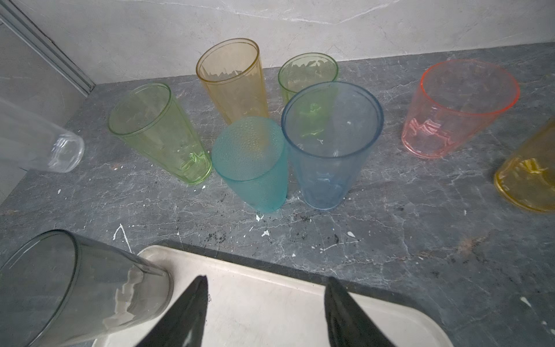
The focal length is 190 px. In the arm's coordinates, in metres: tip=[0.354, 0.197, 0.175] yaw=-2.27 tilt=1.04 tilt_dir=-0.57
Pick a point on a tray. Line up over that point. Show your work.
Tray: pixel (264, 307)
Where the gripper would land: (291, 295)
Error right in the picture ~ -0.032 m
Error up in the picture ~ -0.011 m
Picture right, in the arm's axes = (cos(yaw), sin(yaw)) = (cos(-2.27), sin(-2.27)) = (-0.644, -0.765)
Picture up, in the arm's axes = (-sin(yaw), cos(yaw)) = (0.765, -0.644)
Move = error right * picture right + error up * picture up = -0.032 * (-0.644, -0.765) + (-0.011) * (0.765, -0.644) = (0.012, 0.032) m
Goal = tip + move = (0.354, 0.197) + (0.012, 0.032) = (0.366, 0.229) m
Length of the move = sqrt(0.012**2 + 0.032**2) = 0.034 m
Already lined up (within 0.02 m)? 0.034 >= 0.02, so no
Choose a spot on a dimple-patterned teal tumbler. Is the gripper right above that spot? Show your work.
Dimple-patterned teal tumbler: pixel (249, 149)
Where the gripper would land: (291, 295)
Error right in the picture ~ -0.025 m
Error up in the picture ~ 0.120 m
Picture right, in the arm's axes = (cos(yaw), sin(yaw)) = (cos(-2.27), sin(-2.27)) = (-0.644, -0.765)
Picture up, in the arm's axes = (-sin(yaw), cos(yaw)) = (0.765, -0.644)
Move = error right * picture right + error up * picture up = -0.025 * (-0.644, -0.765) + 0.120 * (0.765, -0.644) = (0.108, -0.058) m
Goal = tip + move = (0.354, 0.197) + (0.108, -0.058) = (0.462, 0.139) m
Length of the move = sqrt(0.108**2 + (-0.058)**2) = 0.123 m
Lined up (within 0.02 m)? 0.123 >= 0.02, so no
